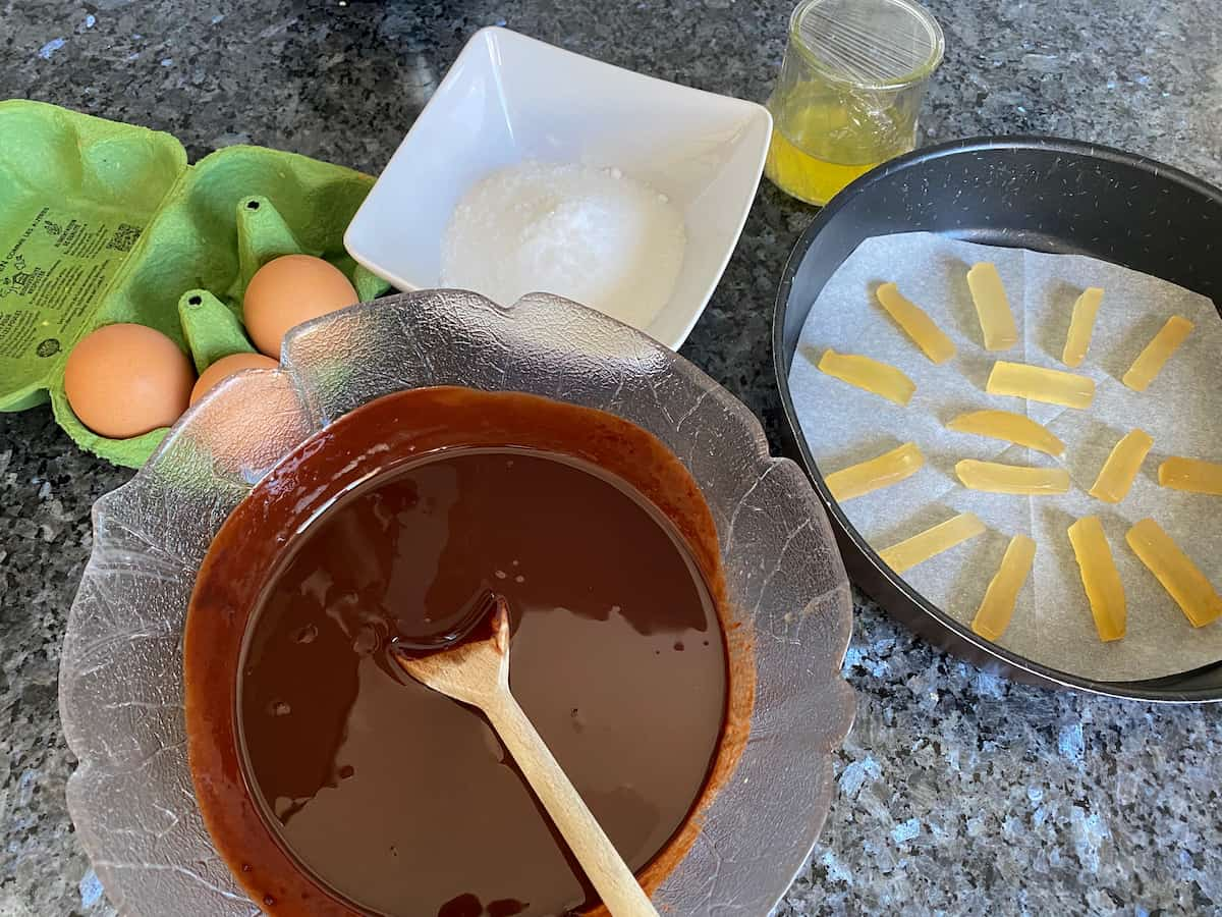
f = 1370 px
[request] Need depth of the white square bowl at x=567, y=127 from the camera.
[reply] 59 cm
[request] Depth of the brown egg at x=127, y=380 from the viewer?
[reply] 51 cm
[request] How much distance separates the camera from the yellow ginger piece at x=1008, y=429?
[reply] 56 cm
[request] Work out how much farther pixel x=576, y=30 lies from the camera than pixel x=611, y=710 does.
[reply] 22 cm
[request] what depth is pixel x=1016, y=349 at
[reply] 58 cm
